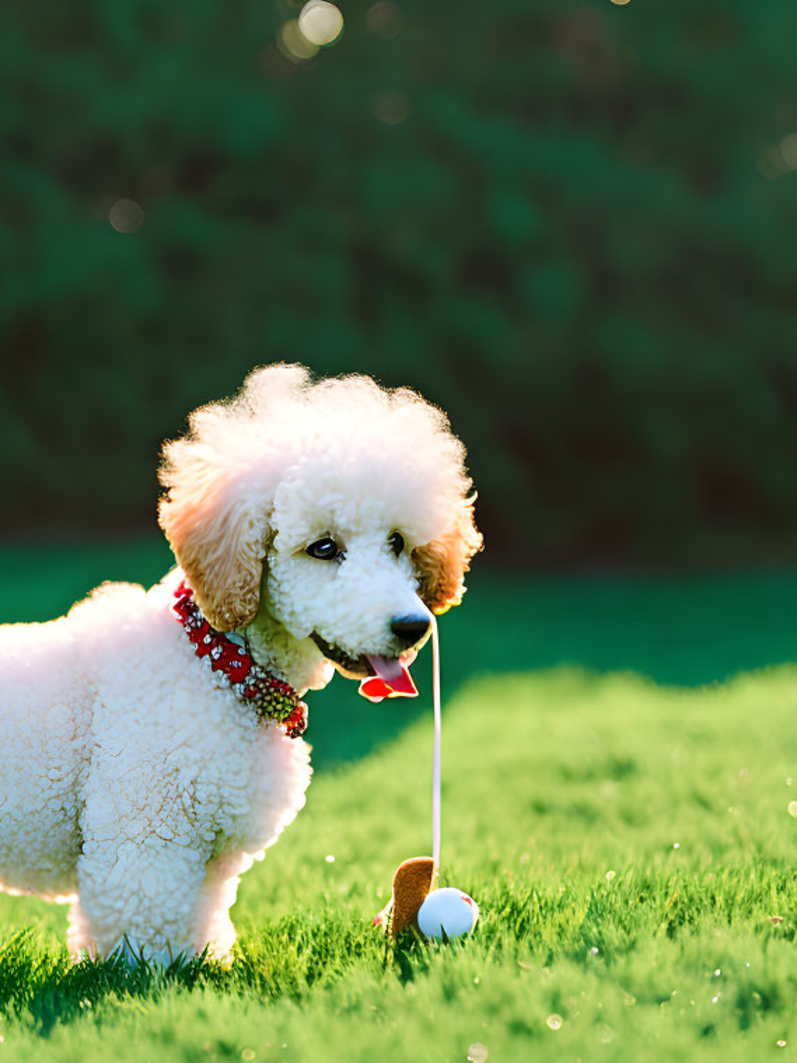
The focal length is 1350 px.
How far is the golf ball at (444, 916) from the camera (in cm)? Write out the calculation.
Edge pixels: (417, 914), (479, 914)
Real span ≈ 14.8 cm
Span in pixels = 479 - 417 = 62 px
Depth = focal length · real span / span in pixels = 1350 · 14.8 / 62 = 322.3 cm
